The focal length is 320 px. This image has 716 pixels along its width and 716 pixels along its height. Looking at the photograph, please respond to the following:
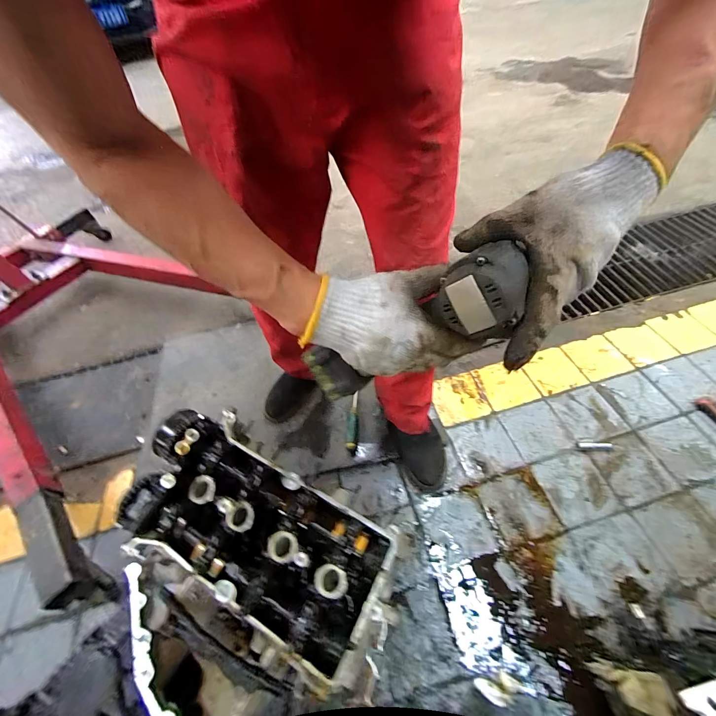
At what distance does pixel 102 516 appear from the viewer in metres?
0.82

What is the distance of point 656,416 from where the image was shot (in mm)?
854

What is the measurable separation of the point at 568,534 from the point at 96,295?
1.86 m

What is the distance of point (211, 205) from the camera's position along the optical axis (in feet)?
0.94

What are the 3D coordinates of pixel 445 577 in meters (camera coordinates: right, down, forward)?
(0.188, 0.472, 0.692)

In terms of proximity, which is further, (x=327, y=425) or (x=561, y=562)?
(x=327, y=425)

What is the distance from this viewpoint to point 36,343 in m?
1.26

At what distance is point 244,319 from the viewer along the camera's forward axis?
47.37 inches

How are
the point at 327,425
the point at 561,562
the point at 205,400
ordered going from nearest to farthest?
1. the point at 561,562
2. the point at 327,425
3. the point at 205,400

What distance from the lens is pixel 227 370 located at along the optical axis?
1078mm

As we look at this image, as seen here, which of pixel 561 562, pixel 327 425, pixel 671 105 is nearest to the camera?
pixel 671 105

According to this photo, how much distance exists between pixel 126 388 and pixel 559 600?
131.6 centimetres

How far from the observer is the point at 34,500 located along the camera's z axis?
0.72 meters

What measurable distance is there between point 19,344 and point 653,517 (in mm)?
2084

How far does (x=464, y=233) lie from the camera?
0.30m

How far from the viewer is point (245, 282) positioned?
0.947 feet

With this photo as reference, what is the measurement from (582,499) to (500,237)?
2.486 ft

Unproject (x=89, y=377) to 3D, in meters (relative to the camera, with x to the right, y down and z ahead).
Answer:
(-0.943, 0.069, 1.131)

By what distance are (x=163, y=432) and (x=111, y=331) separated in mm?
1058

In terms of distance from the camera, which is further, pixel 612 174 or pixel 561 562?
pixel 561 562

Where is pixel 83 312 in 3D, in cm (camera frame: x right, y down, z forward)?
(-115.1, -19.1, 134.6)

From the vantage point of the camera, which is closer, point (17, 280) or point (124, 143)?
point (124, 143)

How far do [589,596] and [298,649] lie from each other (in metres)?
0.63
